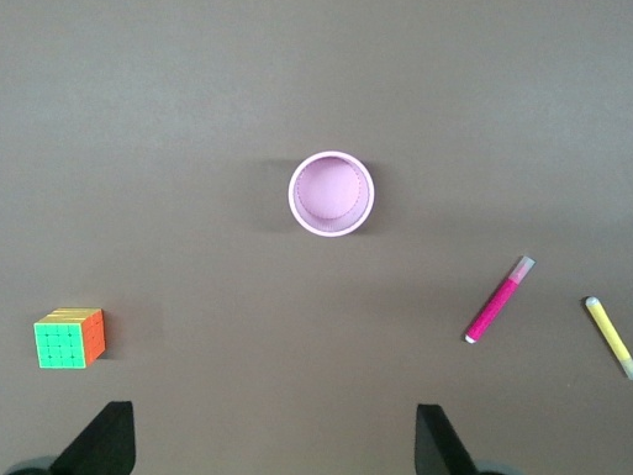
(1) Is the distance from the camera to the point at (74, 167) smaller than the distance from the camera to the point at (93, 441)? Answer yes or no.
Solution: no
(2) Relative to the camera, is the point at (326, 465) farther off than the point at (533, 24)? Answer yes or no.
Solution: yes
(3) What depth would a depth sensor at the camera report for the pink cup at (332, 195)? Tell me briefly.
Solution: Its depth is about 60.1 cm.
